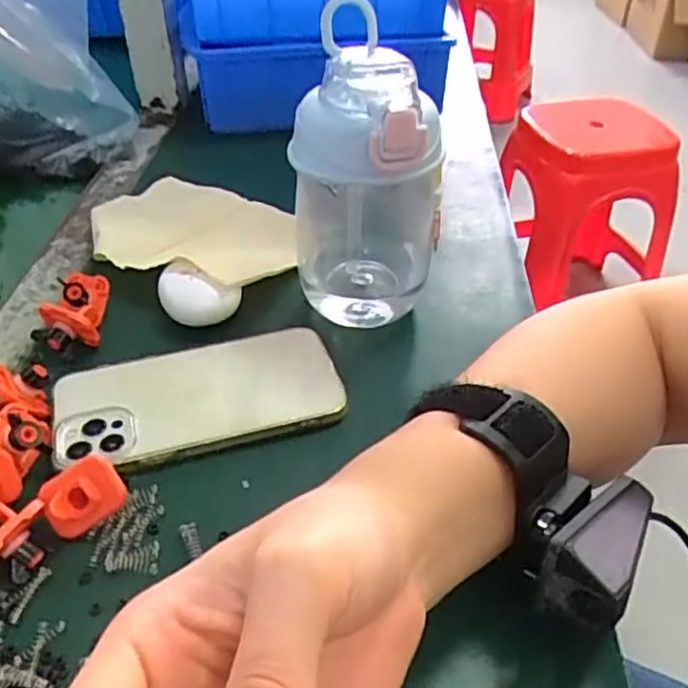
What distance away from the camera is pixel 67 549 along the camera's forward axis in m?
0.29

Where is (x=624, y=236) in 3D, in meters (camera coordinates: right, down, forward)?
(0.706, -0.270, 1.728)

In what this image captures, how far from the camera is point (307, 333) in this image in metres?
0.39

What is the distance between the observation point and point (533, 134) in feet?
4.50

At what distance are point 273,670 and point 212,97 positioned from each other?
552 mm

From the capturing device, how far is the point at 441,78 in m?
0.69

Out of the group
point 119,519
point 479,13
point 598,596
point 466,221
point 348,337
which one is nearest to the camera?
point 598,596

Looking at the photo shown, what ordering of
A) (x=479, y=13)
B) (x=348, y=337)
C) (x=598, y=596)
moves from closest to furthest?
(x=598, y=596), (x=348, y=337), (x=479, y=13)

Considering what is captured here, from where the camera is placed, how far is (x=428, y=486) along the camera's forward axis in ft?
0.73

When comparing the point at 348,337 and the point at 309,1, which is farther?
the point at 309,1

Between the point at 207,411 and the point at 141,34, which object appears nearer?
the point at 207,411

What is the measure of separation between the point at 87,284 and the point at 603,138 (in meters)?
1.20

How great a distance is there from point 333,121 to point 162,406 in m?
0.17

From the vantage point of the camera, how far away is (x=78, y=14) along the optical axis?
44.7 cm

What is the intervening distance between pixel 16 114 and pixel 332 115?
419mm

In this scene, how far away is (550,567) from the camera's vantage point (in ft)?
0.77

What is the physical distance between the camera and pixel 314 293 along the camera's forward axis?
42.0 centimetres

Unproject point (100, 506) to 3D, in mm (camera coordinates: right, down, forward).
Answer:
(-105, 70, 296)

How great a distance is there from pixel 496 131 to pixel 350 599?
232.5 centimetres

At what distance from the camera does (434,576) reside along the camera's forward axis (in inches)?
8.73

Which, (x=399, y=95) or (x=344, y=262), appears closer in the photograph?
(x=399, y=95)

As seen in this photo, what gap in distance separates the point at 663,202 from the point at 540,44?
1489mm

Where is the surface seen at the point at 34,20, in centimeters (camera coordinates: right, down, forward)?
(-20.8, -21.7, 46.1)
